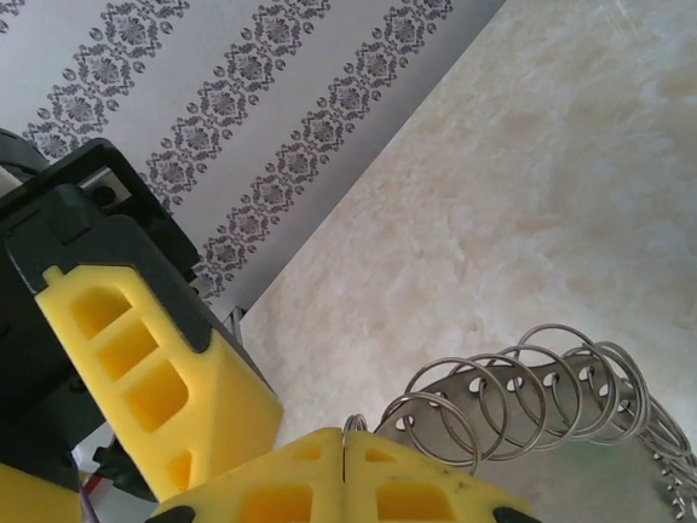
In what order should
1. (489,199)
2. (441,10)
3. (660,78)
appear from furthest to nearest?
(441,10) > (489,199) > (660,78)

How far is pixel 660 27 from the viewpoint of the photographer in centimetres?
40.9

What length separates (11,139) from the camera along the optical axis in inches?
7.68

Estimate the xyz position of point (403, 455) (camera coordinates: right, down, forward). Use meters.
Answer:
(0.009, 0.032, 0.078)

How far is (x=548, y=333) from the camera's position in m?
0.329

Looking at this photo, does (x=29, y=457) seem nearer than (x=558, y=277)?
Yes

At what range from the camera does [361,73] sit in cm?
68.7

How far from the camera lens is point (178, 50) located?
60.9cm

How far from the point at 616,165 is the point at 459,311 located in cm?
16.5

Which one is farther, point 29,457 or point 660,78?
point 660,78

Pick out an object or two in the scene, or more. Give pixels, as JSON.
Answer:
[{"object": "ring", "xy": [537, 386]}]

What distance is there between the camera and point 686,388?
0.249 meters

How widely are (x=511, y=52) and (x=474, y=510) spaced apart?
0.605 meters

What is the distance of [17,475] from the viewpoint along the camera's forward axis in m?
0.114

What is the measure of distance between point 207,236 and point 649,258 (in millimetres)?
583

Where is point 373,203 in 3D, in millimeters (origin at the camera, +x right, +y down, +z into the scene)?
(32, -74, 622)

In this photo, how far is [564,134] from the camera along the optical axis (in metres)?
0.424

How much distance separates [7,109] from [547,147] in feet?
2.035
